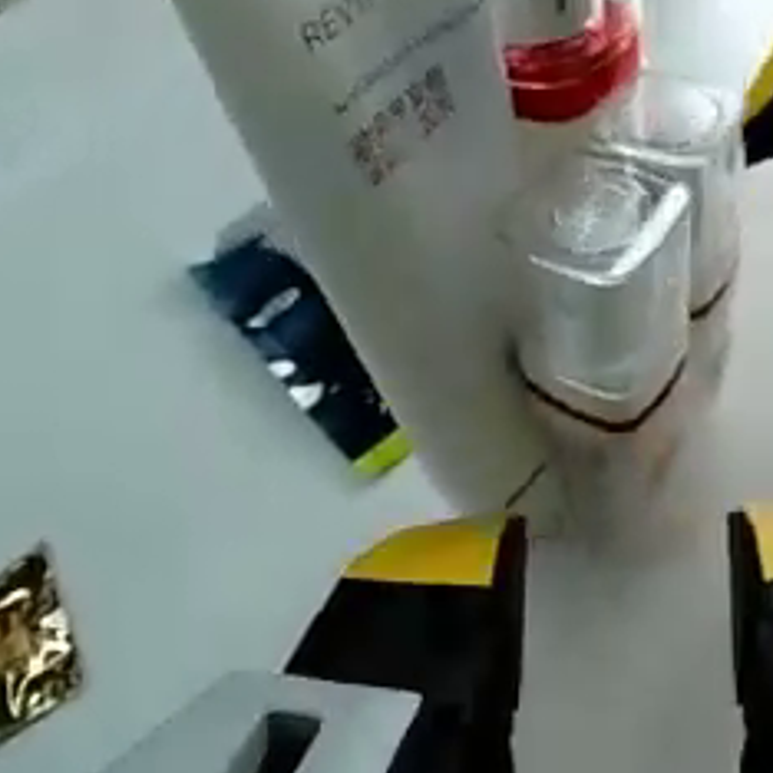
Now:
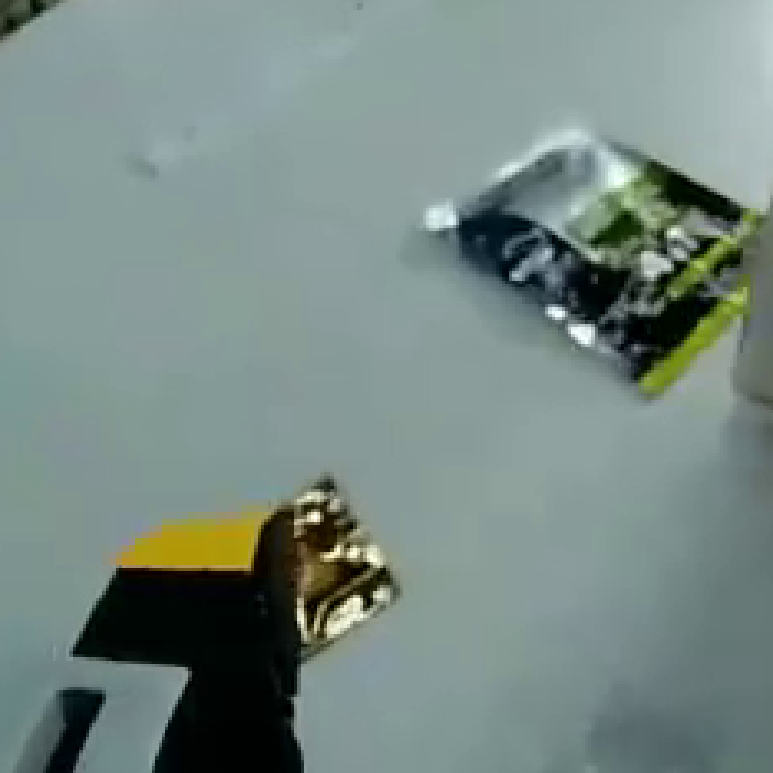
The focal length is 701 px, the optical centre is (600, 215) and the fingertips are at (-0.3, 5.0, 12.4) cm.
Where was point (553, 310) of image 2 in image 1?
[280, 367]
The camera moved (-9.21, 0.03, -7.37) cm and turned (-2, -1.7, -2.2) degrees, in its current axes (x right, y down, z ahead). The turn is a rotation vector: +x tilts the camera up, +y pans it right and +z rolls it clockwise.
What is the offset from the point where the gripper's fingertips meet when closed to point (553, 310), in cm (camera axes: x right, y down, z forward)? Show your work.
In image 1: (280, 367)
Lens distortion: too large to triangulate
Depth by eye: about 31.8 cm
Right of the camera = (x - centre x) * depth / focal length = (553 - 600) * 31.8 / 701 = -2.1 cm
Down from the camera = (y - centre y) * depth / focal length = (310 - 215) * 31.8 / 701 = 4.3 cm
Offset = (right, down, depth) - fingertips = (-2.1, 4.3, 31.8) - (-0.3, 5.0, 12.4) = (-1.8, -0.7, 19.4) cm
If I closed now, would that point be between the fingertips? no
